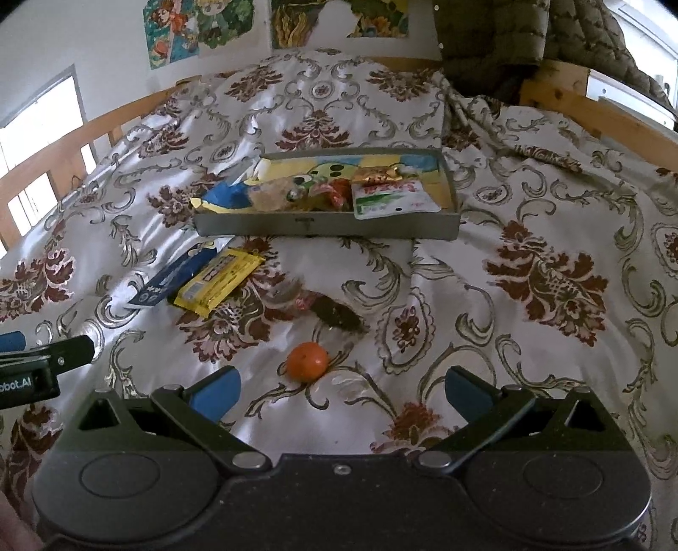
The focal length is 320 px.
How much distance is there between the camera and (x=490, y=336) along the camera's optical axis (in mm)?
259

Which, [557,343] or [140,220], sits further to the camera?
[140,220]

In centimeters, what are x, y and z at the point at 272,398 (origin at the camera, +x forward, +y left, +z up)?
(23.9, 5.7, -8.5)

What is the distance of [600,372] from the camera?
8.30 inches

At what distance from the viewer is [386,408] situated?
227 millimetres

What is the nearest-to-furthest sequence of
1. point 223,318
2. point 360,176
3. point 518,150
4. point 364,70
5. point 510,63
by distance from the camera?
point 223,318 < point 360,176 < point 518,150 < point 510,63 < point 364,70

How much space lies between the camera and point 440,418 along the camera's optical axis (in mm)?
203

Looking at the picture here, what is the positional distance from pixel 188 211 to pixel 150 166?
20.3 centimetres

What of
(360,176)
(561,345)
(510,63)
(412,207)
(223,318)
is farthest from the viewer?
(510,63)

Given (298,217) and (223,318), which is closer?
(223,318)

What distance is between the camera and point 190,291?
315 millimetres

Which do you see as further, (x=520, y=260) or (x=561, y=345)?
(x=520, y=260)

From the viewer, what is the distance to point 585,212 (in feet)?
1.040

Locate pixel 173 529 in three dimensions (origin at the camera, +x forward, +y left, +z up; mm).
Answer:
(33, 27, -37)

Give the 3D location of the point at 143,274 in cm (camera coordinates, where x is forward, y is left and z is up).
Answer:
(31.0, 22.9, 2.0)

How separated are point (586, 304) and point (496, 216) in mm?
178

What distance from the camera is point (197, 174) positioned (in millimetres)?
563

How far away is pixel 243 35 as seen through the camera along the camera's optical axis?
90.7 centimetres

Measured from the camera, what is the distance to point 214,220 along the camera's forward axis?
0.399 meters

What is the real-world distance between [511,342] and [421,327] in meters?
0.086

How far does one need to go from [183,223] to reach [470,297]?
0.411m

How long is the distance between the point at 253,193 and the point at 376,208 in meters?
0.215

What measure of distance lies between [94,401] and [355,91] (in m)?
0.840
